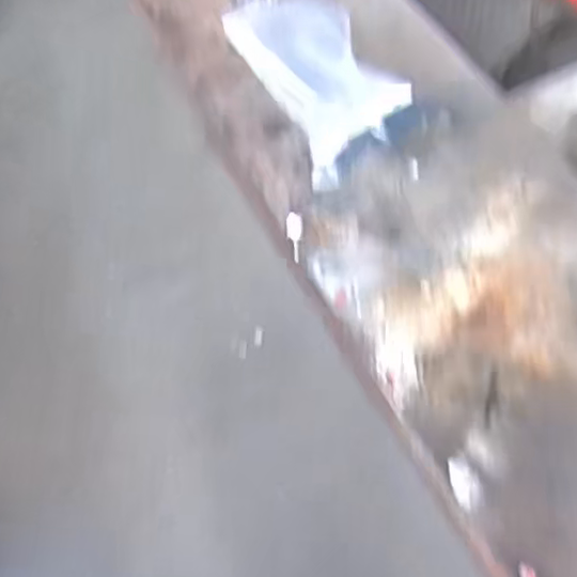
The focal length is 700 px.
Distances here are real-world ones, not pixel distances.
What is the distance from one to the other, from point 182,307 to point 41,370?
372 mm

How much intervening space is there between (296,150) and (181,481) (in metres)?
0.73

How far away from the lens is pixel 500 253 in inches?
44.27

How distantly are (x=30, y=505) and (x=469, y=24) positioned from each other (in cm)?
194.9

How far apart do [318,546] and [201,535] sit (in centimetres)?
24.4

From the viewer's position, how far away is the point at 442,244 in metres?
1.14

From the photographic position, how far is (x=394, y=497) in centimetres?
142.2

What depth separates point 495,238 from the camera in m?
1.15

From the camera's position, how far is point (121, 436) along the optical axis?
1562mm

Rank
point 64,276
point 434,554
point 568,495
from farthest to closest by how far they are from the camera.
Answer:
point 64,276, point 434,554, point 568,495

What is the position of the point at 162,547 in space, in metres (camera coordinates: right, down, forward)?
(-0.264, 0.545, 1.444)

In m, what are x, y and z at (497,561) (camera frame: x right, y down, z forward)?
(0.271, 0.354, 0.882)

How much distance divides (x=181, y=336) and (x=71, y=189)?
1.846 ft

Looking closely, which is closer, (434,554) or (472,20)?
(434,554)

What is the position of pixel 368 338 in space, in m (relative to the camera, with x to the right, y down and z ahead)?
(0.120, 0.075, 1.048)

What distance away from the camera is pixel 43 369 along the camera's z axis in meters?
1.69

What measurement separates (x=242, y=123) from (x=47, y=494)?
0.93m

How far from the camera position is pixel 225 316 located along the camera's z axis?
1714 mm

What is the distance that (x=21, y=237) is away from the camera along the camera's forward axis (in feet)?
6.18

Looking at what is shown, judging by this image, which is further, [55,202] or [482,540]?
[55,202]

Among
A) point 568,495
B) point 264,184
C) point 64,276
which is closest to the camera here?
point 568,495

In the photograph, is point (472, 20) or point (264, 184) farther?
point (472, 20)

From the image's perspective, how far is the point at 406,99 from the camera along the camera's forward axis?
1.26m
